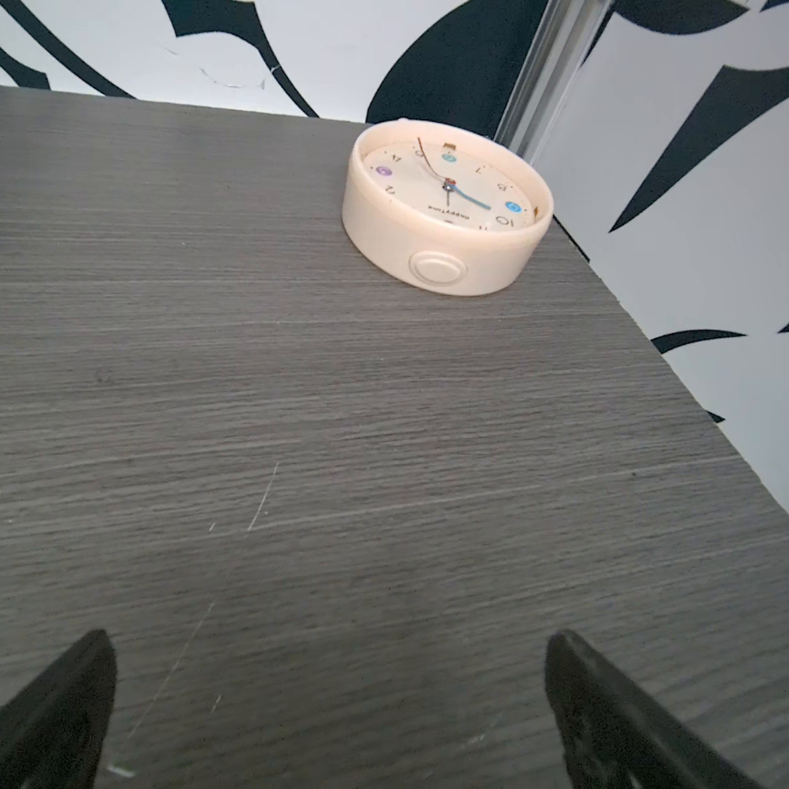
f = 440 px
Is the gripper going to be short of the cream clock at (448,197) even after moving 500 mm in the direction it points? Nope.
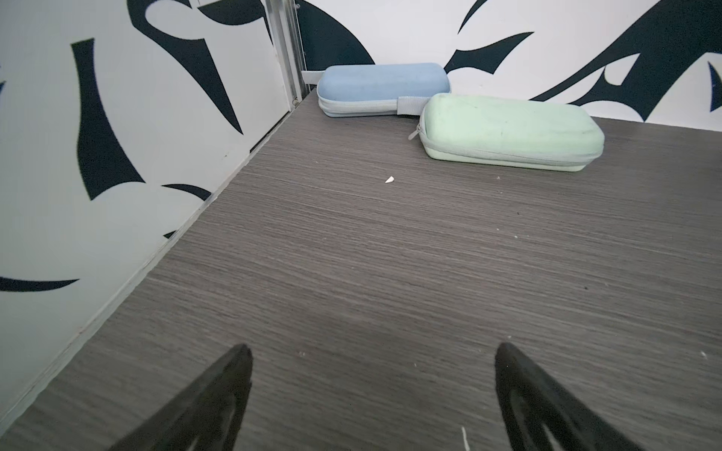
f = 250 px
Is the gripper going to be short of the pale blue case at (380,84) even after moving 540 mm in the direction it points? Nope.
